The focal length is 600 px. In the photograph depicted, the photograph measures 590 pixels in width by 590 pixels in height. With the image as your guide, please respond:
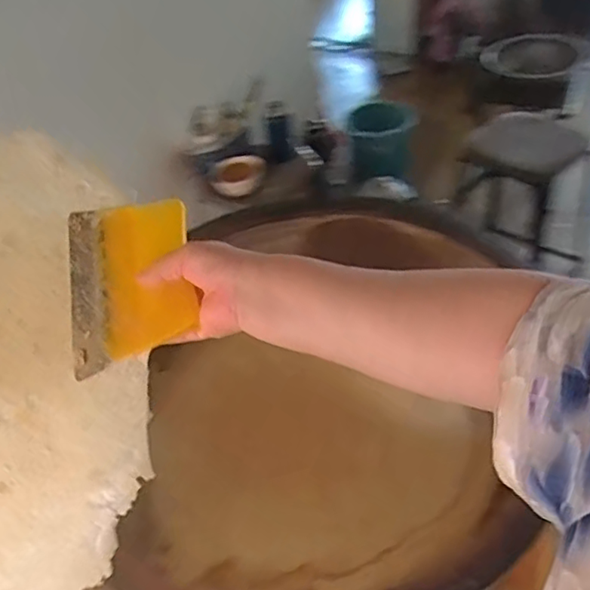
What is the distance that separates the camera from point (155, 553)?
78.2cm

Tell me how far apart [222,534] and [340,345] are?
485 mm

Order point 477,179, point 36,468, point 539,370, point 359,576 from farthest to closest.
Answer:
1. point 477,179
2. point 359,576
3. point 36,468
4. point 539,370

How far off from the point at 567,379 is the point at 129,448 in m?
0.33

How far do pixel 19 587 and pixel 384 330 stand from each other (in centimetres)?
35.4

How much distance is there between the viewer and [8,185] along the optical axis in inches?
22.14

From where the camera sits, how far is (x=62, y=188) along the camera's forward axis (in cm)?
56.3

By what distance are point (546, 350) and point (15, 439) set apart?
15.91 inches

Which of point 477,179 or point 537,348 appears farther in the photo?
point 477,179

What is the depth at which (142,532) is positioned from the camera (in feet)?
2.58

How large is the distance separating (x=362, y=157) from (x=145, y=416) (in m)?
1.89

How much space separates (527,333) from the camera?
1.194 feet

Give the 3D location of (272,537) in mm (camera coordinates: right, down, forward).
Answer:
(-30, 327, 806)

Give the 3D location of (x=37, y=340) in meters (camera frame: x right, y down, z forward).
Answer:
(-0.217, 0.038, 0.504)

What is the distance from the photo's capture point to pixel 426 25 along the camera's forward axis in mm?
2305

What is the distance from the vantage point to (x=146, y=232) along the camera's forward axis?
53.7 cm

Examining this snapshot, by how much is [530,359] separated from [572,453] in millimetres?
82

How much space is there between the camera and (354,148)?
86.19 inches

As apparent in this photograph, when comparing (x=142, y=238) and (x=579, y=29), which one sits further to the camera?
(x=579, y=29)

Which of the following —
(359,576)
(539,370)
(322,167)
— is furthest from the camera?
(322,167)

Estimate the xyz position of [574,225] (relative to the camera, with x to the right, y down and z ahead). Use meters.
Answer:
(0.859, -0.212, 1.837)

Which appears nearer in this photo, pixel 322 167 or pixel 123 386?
pixel 123 386

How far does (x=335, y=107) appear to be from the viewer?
2830 mm
